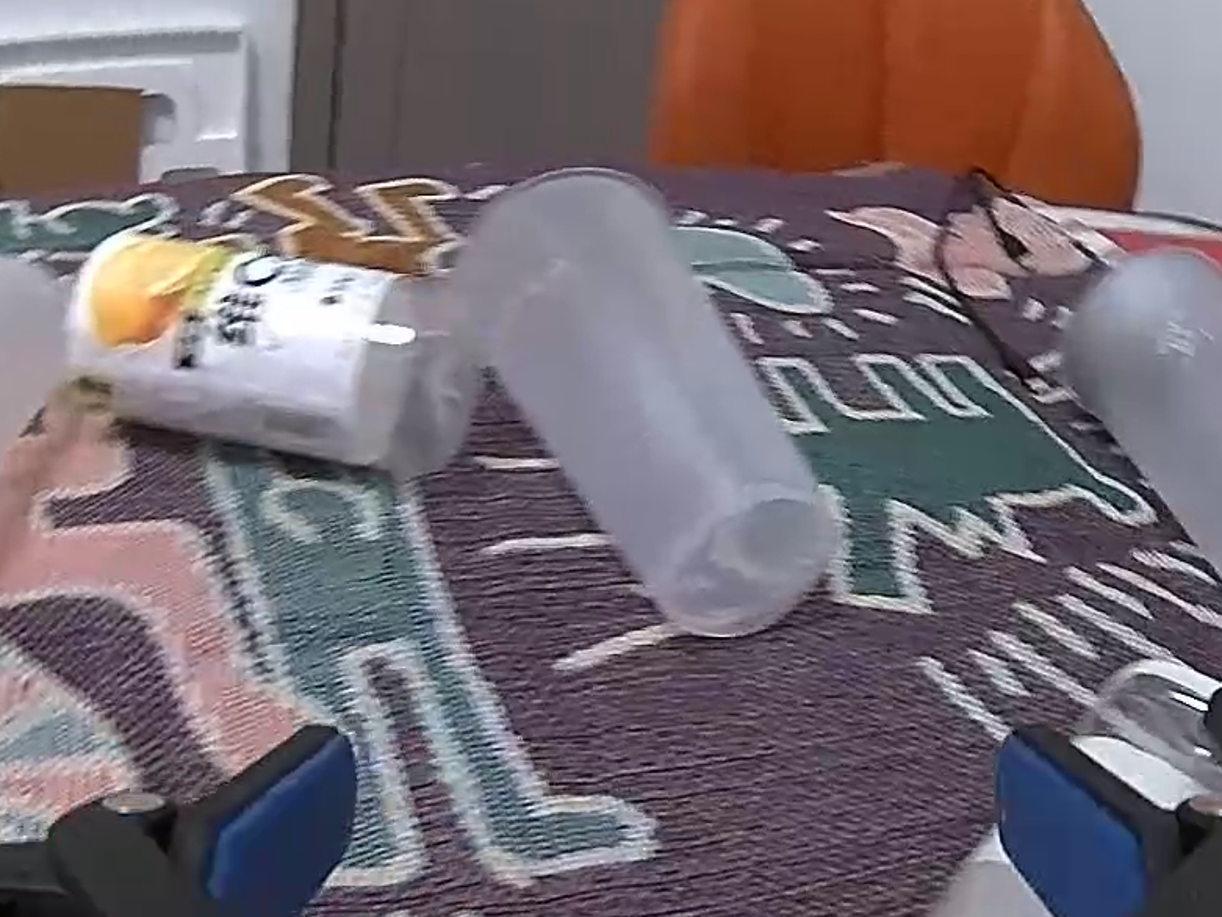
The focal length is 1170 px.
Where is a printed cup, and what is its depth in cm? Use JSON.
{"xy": [273, 346], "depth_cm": 32.8}
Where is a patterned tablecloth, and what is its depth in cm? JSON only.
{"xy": [539, 675], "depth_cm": 30.4}
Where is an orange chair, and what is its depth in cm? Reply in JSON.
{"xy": [891, 49], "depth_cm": 94.5}
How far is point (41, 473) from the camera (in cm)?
33.1
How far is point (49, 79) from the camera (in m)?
1.442
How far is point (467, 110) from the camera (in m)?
1.753
